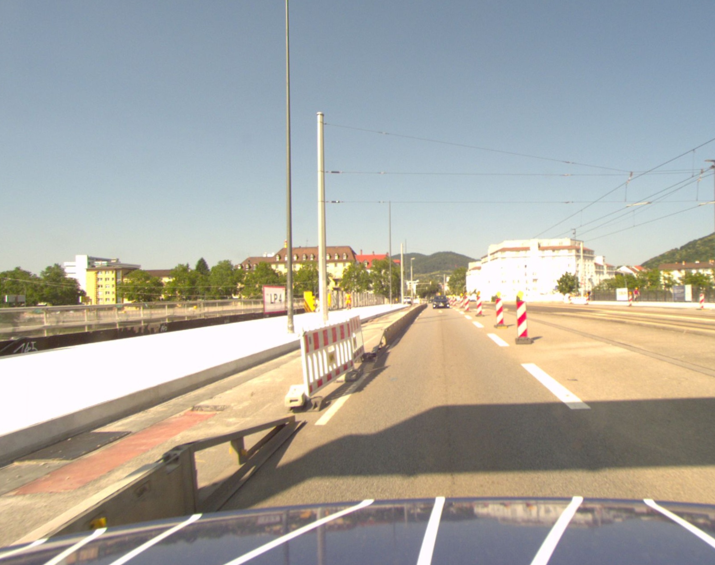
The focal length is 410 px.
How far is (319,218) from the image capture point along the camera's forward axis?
19.3 m

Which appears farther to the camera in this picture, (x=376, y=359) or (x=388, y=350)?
(x=388, y=350)

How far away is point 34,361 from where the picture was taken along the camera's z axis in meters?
11.1

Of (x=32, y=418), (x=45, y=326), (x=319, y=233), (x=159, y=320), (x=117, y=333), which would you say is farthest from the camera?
(x=319, y=233)

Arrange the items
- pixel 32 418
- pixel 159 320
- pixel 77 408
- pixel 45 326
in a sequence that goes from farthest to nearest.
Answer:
pixel 159 320
pixel 45 326
pixel 77 408
pixel 32 418

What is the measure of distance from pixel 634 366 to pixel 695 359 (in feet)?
4.51

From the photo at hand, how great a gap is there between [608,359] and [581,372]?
171 cm

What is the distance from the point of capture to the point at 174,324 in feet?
59.5

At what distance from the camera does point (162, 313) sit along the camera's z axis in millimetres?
17378

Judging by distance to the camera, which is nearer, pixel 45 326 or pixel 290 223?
pixel 45 326

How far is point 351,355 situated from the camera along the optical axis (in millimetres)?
8288

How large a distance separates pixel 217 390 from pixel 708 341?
11827 mm

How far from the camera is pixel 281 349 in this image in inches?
473

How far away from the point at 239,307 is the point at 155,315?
630cm

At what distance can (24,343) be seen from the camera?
12.3 m

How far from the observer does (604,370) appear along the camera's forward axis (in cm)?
705

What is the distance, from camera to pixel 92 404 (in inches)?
265

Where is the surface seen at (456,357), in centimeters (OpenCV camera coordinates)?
(252, 186, 975)

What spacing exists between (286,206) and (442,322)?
996 centimetres

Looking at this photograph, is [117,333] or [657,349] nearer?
[657,349]

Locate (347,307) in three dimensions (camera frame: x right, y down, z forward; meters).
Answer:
(-0.43, 2.13, 36.33)

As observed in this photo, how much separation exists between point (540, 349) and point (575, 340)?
2.20 metres

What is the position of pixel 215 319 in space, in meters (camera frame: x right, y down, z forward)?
(-6.35, 1.75, 20.99)
